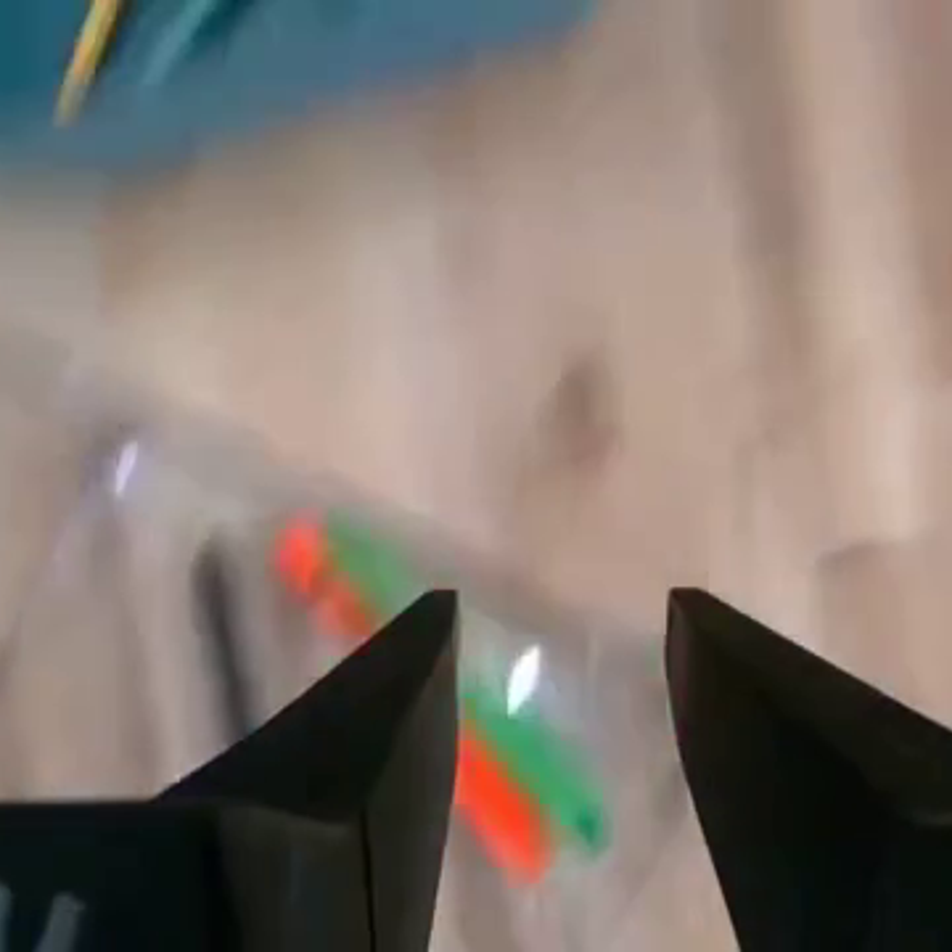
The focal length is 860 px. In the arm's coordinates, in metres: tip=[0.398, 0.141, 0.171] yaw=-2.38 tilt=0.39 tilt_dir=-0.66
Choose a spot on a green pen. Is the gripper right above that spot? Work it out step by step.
Green pen: pixel (516, 728)
Where the gripper would land: (556, 545)
Error right in the image ≈ -0.014 m
Error up in the image ≈ -0.063 m
Image right, in the arm's axes = (cos(yaw), sin(yaw)) = (cos(-2.38), sin(-2.38)) = (-0.724, -0.690)
Image up, in the arm's axes = (-sin(yaw), cos(yaw)) = (0.690, -0.724)
Move = error right · image right + error up · image up = -0.014 · (-0.724, -0.690) + (-0.063) · (0.690, -0.724) = (-0.033, 0.055) m
New position = tip + move = (0.398, 0.141) + (-0.033, 0.055) = (0.365, 0.196) m
Distance to move = √((-0.033)² + 0.055²) = 0.064 m
Lined up (within 0.02 m)? 0.064 ≥ 0.02, so no
